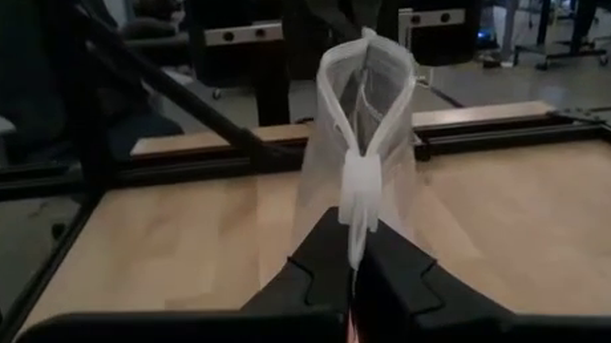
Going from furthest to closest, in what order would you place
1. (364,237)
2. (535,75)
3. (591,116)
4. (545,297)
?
(535,75) → (591,116) → (545,297) → (364,237)

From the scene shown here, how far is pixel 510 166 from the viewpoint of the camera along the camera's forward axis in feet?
1.926

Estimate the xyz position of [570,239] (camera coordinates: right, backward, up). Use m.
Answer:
(0.269, -0.436, -0.069)

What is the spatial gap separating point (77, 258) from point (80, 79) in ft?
0.709

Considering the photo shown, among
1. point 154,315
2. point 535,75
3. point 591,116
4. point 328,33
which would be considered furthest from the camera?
point 535,75

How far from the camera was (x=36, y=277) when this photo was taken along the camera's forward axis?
1.393 ft

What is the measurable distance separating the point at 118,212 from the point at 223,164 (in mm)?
151

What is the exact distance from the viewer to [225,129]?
0.574 metres

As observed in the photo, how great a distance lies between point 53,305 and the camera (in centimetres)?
39.2

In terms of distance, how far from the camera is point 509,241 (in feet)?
1.445

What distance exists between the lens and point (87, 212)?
1.759 ft

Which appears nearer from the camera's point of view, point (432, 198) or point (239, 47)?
point (239, 47)

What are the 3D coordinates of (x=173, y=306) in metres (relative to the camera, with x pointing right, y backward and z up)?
(-0.117, -0.385, -0.119)

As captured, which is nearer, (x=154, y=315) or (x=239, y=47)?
(x=154, y=315)

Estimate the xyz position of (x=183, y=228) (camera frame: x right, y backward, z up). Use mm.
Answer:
(-139, -496, -64)

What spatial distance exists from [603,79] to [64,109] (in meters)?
4.421

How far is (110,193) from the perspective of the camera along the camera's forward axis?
583 mm

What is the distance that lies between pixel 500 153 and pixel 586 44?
4.811 metres

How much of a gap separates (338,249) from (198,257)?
391 millimetres

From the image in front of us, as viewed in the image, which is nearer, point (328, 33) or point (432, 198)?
point (328, 33)

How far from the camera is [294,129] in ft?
2.412

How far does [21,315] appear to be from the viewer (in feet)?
1.245

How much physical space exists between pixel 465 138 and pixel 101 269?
51.3 centimetres
